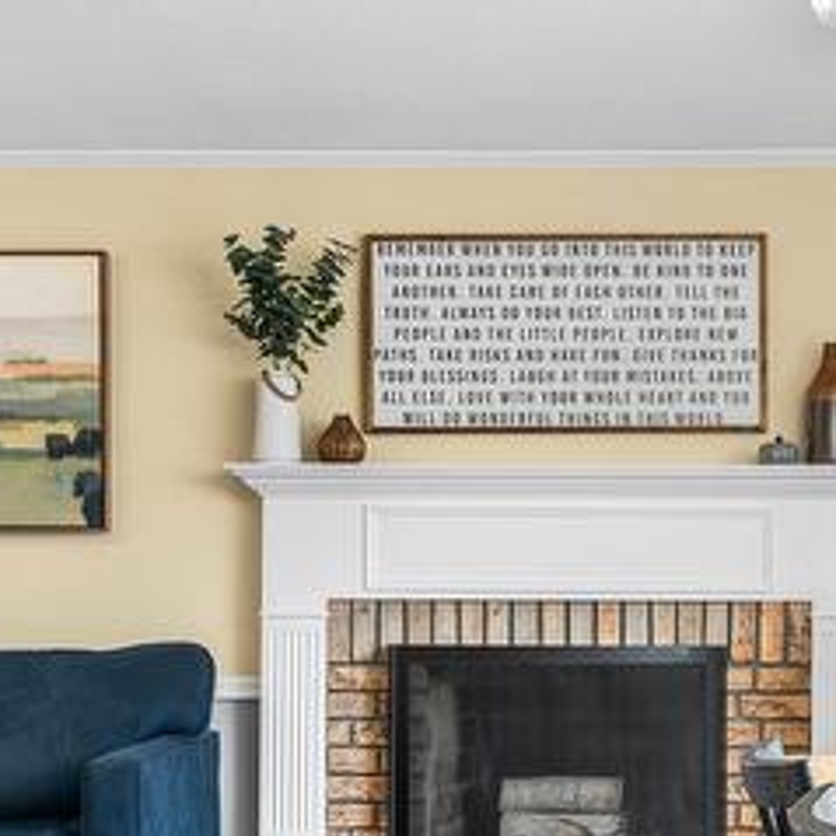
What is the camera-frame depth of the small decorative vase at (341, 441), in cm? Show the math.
Edge pixels: (315, 442), (367, 442)
Physical size parallel to the image plane: about 14.9 cm
Size in pixels = 367 - 315 = 52 px
Focal length: about 1550 px
Distance = focal length * physical size / size in pixels = 1550 * 14.9 / 52 = 444.1 cm
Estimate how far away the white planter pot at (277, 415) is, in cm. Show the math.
Edge pixels: (277, 368), (277, 462)
Physical size parallel to the image plane: about 26.9 cm
Size in pixels = 462 - 368 = 94 px
Distance = focal length * physical size / size in pixels = 1550 * 26.9 / 94 = 443.6 cm
